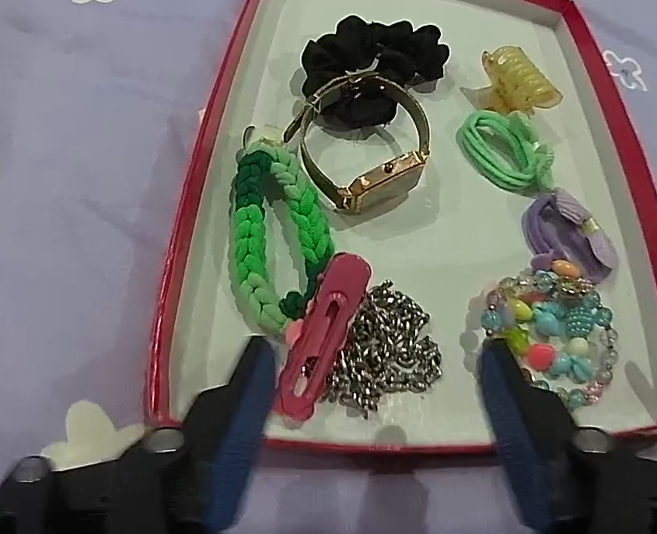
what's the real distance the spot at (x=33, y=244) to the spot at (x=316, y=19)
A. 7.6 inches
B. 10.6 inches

A

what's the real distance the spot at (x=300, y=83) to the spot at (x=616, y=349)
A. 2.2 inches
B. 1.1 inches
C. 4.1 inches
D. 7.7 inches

D

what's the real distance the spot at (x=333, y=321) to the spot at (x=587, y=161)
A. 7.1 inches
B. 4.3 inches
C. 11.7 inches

A

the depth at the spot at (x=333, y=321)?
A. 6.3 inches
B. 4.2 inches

A

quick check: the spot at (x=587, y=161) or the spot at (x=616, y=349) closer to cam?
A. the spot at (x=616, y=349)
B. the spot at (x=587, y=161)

A

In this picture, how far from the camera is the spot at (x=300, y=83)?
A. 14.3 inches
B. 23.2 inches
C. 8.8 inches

C

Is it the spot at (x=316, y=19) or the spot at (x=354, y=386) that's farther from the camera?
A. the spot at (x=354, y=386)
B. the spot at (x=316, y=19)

B

